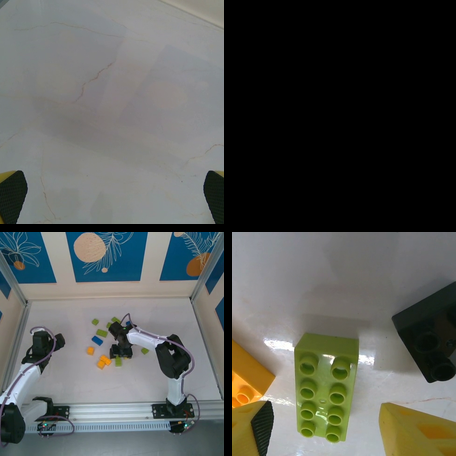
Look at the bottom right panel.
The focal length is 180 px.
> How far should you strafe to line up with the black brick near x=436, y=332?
From here, 0.045 metres right.
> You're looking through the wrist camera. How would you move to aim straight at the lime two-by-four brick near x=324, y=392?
Needs 0.001 metres left and 0.003 metres up to point at the lime two-by-four brick near x=324, y=392.
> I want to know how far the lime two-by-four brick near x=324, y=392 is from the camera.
That's 0.100 metres.
